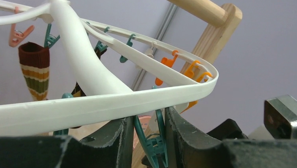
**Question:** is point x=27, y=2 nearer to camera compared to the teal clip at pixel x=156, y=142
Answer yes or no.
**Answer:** No.

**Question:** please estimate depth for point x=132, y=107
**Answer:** 112 mm.

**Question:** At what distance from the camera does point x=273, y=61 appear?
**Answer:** 540 mm.

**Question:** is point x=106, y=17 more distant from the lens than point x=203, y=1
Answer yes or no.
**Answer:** Yes.

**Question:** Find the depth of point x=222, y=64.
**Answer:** 651 mm.

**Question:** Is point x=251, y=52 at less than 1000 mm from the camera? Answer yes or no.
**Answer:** Yes.

